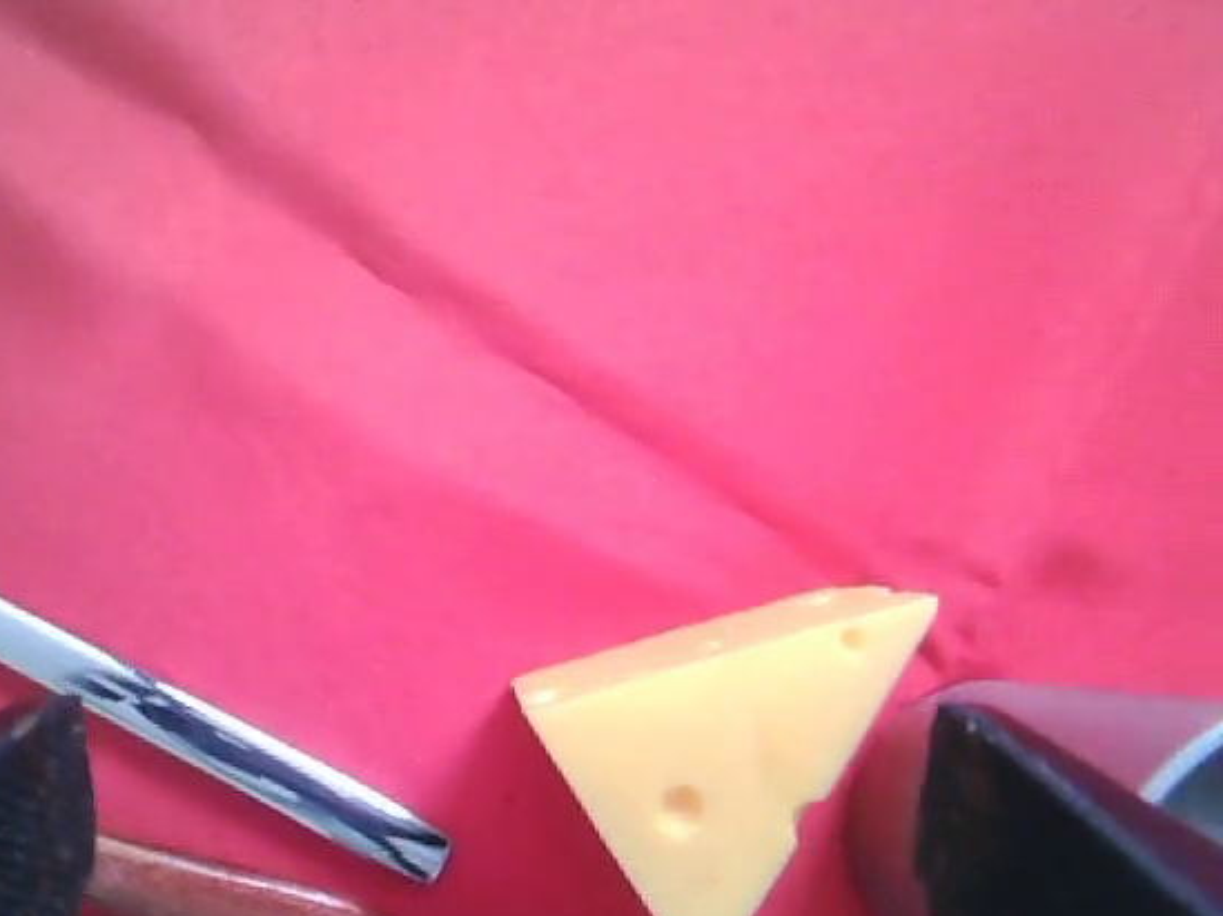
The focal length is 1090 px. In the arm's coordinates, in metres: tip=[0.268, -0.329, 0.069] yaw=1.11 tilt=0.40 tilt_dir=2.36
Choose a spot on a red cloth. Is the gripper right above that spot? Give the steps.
Red cloth: at (368, 362)
Where the gripper would land: (456, 669)
Error right in the image ~ -0.015 m
Error up in the image ~ 0.056 m
Image right, in the arm's axes = (cos(yaw), sin(yaw)) = (cos(1.11), sin(1.11)) = (0.445, 0.896)
Image up, in the arm's axes = (-sin(yaw), cos(yaw)) = (-0.896, 0.445)
Move = error right * image right + error up * image up = -0.015 * (0.445, 0.896) + 0.056 * (-0.896, 0.445) = (-0.057, 0.011) m
Target = tip + move = (0.268, -0.329) + (-0.057, 0.011) = (0.211, -0.318) m
Distance to move = sqrt((-0.057)**2 + 0.011**2) = 0.058 m
Lined up (within 0.02 m)? 0.058 >= 0.02, so no
